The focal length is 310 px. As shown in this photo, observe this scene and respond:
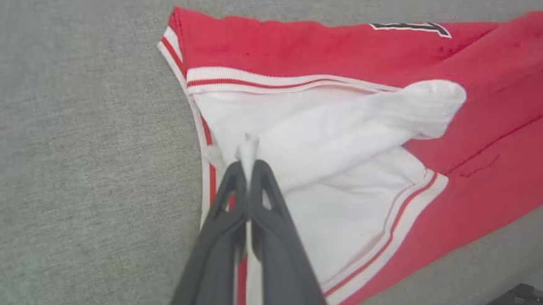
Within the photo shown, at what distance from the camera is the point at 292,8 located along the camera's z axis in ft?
0.789

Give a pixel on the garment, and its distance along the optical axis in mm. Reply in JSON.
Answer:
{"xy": [363, 140], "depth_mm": 183}

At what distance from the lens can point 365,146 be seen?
18.3cm

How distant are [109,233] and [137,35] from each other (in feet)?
0.432

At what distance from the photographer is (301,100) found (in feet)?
0.631

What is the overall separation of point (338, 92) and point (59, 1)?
203 millimetres

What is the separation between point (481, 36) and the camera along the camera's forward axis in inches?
9.94

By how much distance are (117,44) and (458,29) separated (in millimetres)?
272

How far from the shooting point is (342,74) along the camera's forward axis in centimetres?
21.1

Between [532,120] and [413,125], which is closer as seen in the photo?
[413,125]

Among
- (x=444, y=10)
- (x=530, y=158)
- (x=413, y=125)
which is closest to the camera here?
(x=413, y=125)

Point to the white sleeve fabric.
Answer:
(241, 141)

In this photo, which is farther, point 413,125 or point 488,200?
point 488,200

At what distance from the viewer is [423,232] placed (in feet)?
0.674

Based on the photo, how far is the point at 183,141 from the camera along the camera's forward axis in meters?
0.188

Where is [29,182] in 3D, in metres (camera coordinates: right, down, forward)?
(-0.135, 0.017, 0.163)

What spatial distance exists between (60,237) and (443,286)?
0.248m

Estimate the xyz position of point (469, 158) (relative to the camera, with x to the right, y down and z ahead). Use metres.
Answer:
(0.149, 0.004, 0.233)

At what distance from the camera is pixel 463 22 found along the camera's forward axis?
0.275 metres
